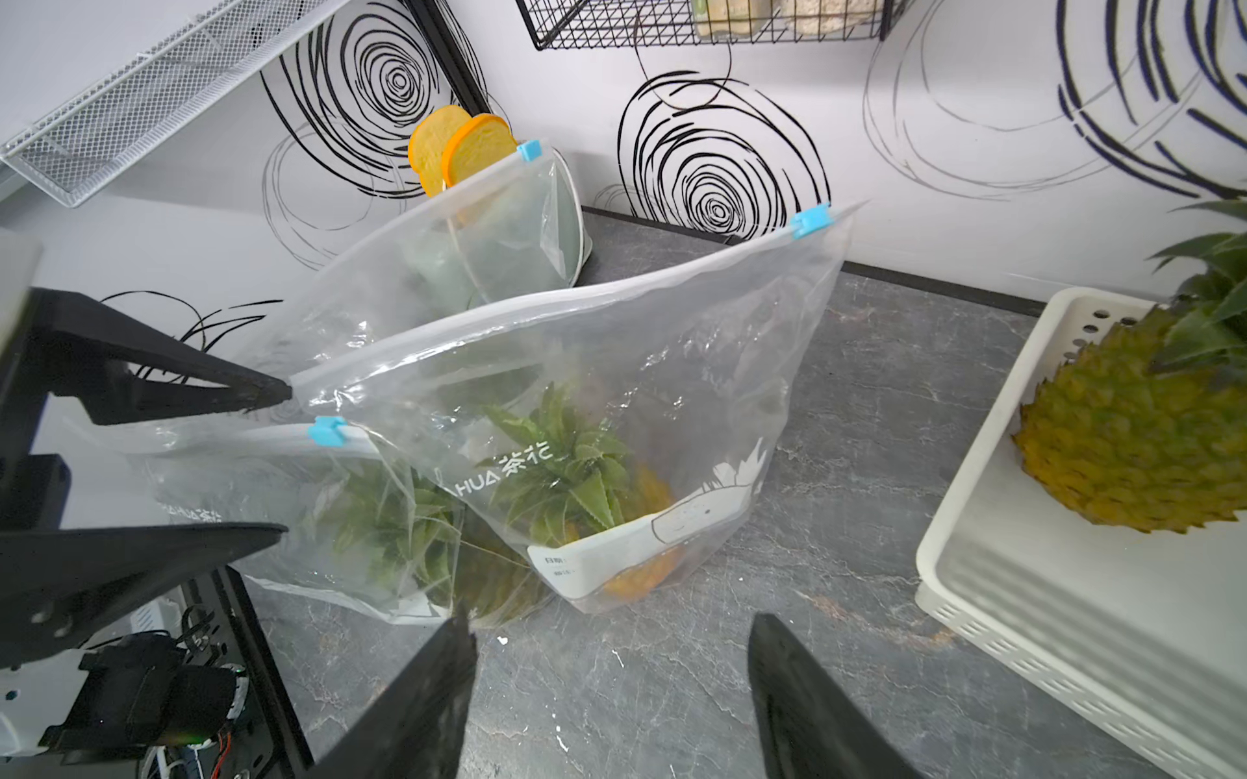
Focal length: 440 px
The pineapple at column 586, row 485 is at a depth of 24.8 centimeters.
